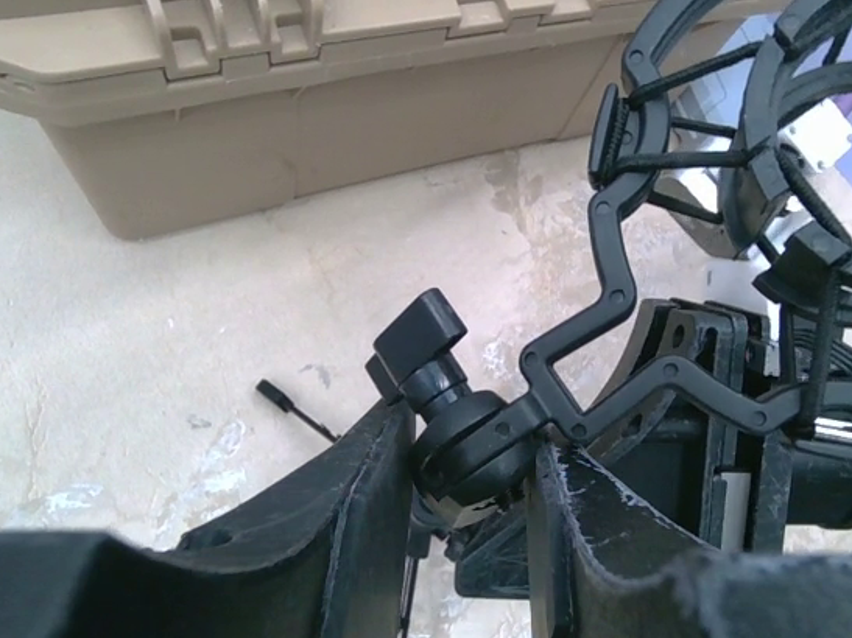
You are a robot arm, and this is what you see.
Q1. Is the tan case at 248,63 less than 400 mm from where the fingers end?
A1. Yes

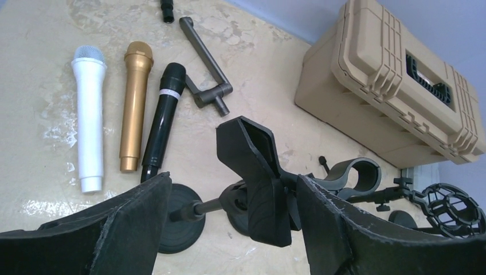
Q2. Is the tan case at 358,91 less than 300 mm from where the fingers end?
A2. No

